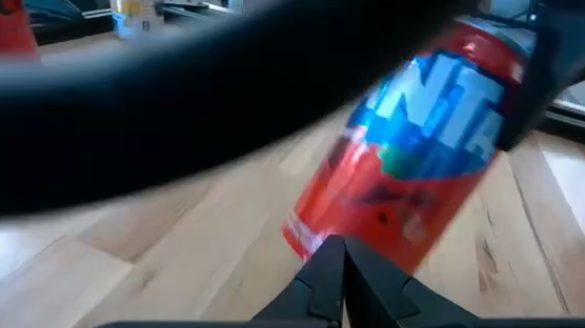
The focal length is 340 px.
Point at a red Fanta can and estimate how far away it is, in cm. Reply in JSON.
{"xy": [405, 166], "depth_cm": 12.9}
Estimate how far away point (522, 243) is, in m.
0.240
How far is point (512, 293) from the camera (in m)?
0.200
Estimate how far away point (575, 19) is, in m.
0.091
